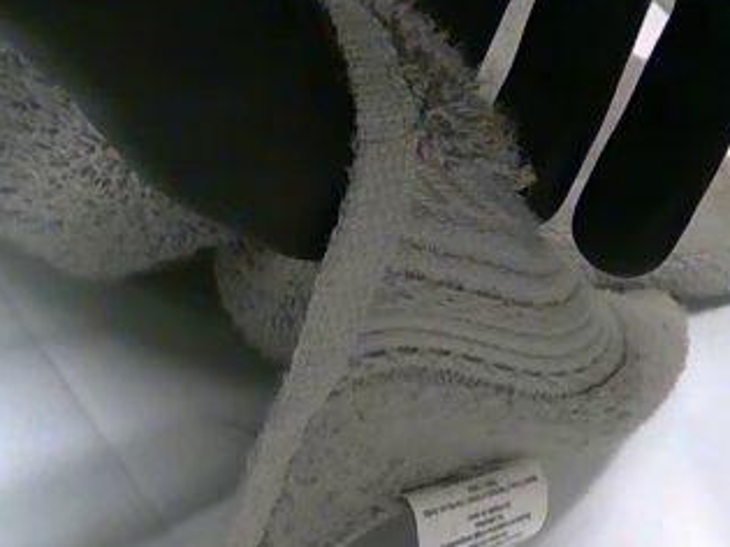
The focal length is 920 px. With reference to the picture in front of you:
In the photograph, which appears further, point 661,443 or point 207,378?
point 661,443

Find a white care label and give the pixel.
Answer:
[469,524]

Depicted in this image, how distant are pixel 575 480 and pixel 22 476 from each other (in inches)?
5.84

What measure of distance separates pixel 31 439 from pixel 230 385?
1.88 inches

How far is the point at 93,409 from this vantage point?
21.2cm

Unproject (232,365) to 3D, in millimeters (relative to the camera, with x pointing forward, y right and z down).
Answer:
(237, -32, 23)

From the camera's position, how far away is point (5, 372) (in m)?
0.209

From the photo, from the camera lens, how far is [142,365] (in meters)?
0.225

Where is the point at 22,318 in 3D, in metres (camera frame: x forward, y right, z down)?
(0.220, -0.077, 0.010)

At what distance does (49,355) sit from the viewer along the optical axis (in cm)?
21.7

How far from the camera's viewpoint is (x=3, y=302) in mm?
221

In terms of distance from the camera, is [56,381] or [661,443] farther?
[661,443]

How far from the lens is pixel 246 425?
0.741 feet

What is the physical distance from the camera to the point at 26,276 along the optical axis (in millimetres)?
229

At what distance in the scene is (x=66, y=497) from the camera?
196mm

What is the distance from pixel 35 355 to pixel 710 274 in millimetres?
263
